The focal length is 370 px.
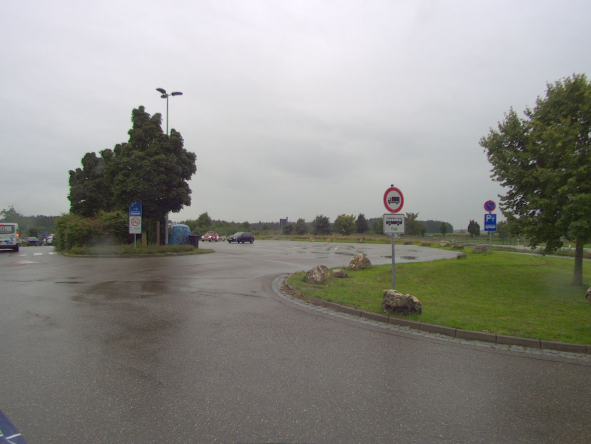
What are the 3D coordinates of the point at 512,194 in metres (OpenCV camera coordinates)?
(6.02, -0.75, 10.64)

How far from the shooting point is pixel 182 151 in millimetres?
20043

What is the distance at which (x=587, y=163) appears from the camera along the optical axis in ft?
32.4

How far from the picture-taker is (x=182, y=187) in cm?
2017

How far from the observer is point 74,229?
2100cm

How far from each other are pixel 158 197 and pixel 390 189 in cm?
1414

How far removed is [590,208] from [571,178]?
0.80 meters

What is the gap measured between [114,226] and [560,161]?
74.3 ft

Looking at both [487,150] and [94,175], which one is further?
[94,175]

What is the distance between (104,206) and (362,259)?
73.7ft

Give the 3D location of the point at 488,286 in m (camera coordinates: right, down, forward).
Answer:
(5.28, 1.71, 10.45)

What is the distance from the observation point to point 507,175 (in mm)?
10570

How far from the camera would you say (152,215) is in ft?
64.7

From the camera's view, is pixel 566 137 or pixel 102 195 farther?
pixel 102 195

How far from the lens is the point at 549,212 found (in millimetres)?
9521

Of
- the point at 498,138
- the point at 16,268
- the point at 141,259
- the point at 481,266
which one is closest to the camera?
the point at 498,138

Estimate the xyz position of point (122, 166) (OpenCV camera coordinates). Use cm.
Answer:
(-922, -286, 1910)

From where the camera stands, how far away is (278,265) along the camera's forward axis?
15.0m

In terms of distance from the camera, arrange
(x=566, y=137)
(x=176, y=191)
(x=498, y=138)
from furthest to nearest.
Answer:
(x=176, y=191) > (x=498, y=138) > (x=566, y=137)

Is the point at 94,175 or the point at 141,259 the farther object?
the point at 94,175

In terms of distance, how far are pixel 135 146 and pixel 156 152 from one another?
128 centimetres

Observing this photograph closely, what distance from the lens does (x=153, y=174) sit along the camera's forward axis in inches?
737

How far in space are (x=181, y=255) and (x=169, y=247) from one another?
2.09 meters
